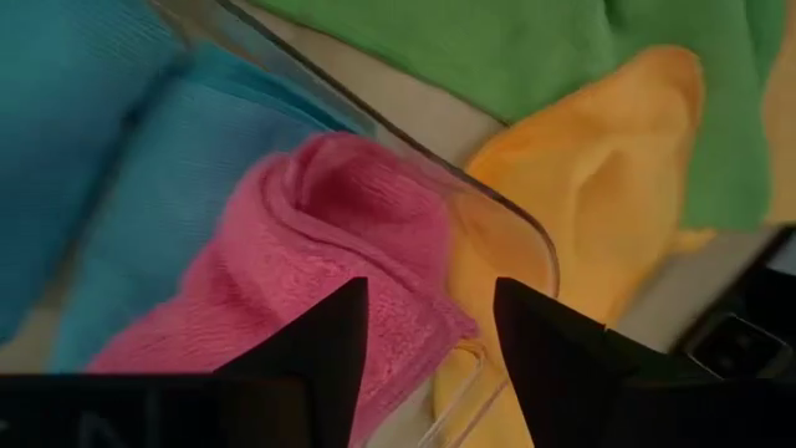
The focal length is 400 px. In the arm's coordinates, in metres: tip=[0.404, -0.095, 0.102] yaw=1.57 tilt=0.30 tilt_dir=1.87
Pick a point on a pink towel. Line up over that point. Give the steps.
Pink towel: at (332, 218)
Going straight down, the gripper lands at: (402, 258)
Offset right in the image ≈ -0.022 m
Offset up in the image ≈ 0.012 m
Image right, in the arm's axes = (cos(yaw), sin(yaw)) = (cos(1.57), sin(1.57)) = (0.001, 1.000)
Image up, in the arm's axes = (-sin(yaw), cos(yaw)) = (-1.000, 0.001)
Move = offset right × image right + offset up × image up = -0.022 × (0.001, 1.000) + 0.012 × (-1.000, 0.001) = (-0.012, -0.022) m
New position = tip + move = (0.404, -0.095) + (-0.012, -0.022) = (0.392, -0.117) m
Length of the move = √((-0.012)² + (-0.022)²) = 0.025 m
Lined up before moving (within 0.02 m)? 0.025 ≥ 0.02, so no
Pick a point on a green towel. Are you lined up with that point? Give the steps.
Green towel: at (510, 51)
Going straight down, the gripper lands at: (402, 258)
Offset right in the image ≈ 0.068 m
Offset up in the image ≈ 0.078 m
Image right, in the arm's axes = (cos(yaw), sin(yaw)) = (cos(1.57), sin(1.57)) = (0.001, 1.000)
Image up, in the arm's axes = (-sin(yaw), cos(yaw)) = (-1.000, 0.001)
Move = offset right × image right + offset up × image up = 0.068 × (0.001, 1.000) + 0.078 × (-1.000, 0.001) = (-0.078, 0.068) m
New position = tip + move = (0.404, -0.095) + (-0.078, 0.068) = (0.326, -0.027) m
Length of the move = √((-0.078)² + 0.068²) = 0.103 m
Lined up (within 0.02 m)? 0.103 ≥ 0.02, so no
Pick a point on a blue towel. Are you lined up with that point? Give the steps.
Blue towel: at (112, 41)
Going straight down, the gripper lands at: (402, 258)
Offset right in the image ≈ -0.089 m
Offset up in the image ≈ 0.072 m
Image right, in the arm's axes = (cos(yaw), sin(yaw)) = (cos(1.57), sin(1.57)) = (0.001, 1.000)
Image up, in the arm's axes = (-sin(yaw), cos(yaw)) = (-1.000, 0.001)
Move = offset right × image right + offset up × image up = -0.089 × (0.001, 1.000) + 0.072 × (-1.000, 0.001) = (-0.072, -0.089) m
New position = tip + move = (0.404, -0.095) + (-0.072, -0.089) = (0.332, -0.184) m
Length of the move = √((-0.072)² + (-0.089)²) = 0.114 m
Lined up (within 0.02 m)? 0.114 ≥ 0.02, so no
